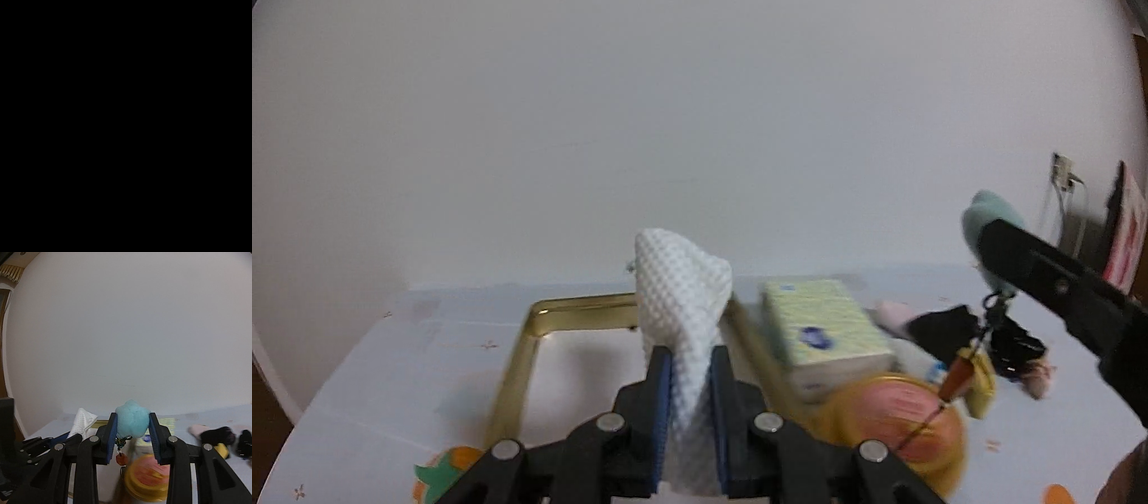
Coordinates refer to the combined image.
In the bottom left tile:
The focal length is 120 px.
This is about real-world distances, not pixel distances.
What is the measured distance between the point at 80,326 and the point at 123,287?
26.4 cm

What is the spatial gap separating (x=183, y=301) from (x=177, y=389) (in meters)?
0.357

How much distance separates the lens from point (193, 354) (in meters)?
0.403

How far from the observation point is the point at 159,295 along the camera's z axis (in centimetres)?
37.7

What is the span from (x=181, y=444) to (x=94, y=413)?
0.581m

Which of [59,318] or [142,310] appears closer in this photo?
[142,310]

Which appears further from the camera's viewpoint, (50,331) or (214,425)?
(50,331)

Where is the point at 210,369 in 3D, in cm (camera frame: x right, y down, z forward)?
(33.4, -3.9, 39.3)

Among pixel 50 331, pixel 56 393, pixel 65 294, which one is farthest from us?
pixel 56 393

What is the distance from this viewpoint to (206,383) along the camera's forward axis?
1.347 feet

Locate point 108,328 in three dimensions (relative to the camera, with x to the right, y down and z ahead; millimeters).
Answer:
(-73, -209, 470)

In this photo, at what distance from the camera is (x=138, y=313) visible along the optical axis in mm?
421

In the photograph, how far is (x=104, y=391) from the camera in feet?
1.797

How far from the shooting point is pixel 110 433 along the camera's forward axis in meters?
0.091

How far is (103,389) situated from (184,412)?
14.87 inches

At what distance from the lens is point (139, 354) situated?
46.4 centimetres

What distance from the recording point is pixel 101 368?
1.717 ft

